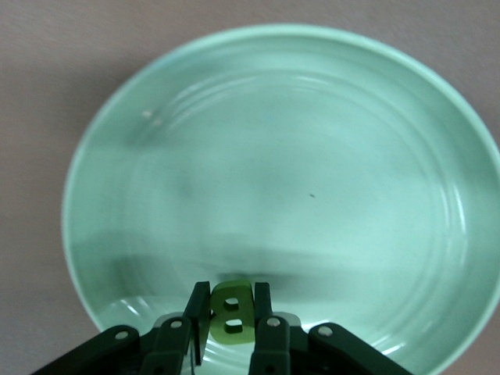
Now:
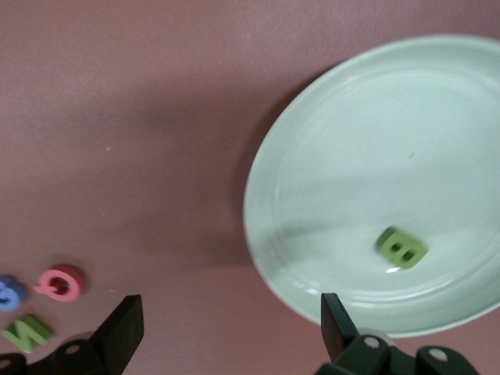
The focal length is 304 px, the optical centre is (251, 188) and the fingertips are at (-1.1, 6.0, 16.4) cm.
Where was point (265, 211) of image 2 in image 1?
[109, 209]
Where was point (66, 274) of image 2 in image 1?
out of view
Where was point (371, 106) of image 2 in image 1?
[277, 114]
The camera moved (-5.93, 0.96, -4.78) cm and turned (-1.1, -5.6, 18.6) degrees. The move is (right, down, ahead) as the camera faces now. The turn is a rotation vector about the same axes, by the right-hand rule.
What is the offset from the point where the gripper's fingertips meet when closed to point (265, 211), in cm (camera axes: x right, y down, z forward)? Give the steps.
In image 1: (109, 209)
Lens distortion: small
Corrected for the turn = (109, 209) rotated by (1.1, 5.6, -18.6) degrees = (156, 240)
Disparity in x = 156 − 265 = -109 px
Pixels from centre = 156 − 251 = -95 px
Depth = (focal length × move right − pixels from centre × move ahead) ÷ disparity = (304 × (-5.93) − (-95) × (-4.78)) ÷ (-109) = (-1802.72 − 454.1) ÷ (-109) = -2256.82 ÷ (-109) = 20.7 cm
Right of the camera = (x − centre x) × depth ÷ focal length = (265 − 251) × 20.7 ÷ 304 = 1.0 cm
Down from the camera = (y − centre y) × depth ÷ focal length = (211 − 188) × 20.7 ÷ 304 = 1.6 cm
From the fingertips = (right, down, depth) − fingertips = (1.0, 1.6, 20.7) − (-1.1, 6.0, 16.4) = (2.1, -4.4, 4.3) cm
Between the fingers? no
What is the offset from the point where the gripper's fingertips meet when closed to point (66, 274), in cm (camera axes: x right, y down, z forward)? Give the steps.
In image 1: out of view, so can't triangulate
Depth by eye ≈ 24.0 cm
Right of the camera ≈ -14.9 cm
Down from the camera ≈ 6.8 cm
From the fingertips = (right, down, depth) − fingertips = (-14.9, 6.8, 24.0) − (-1.1, 6.0, 16.4) = (-13.8, 0.8, 7.6) cm
Between the fingers? no
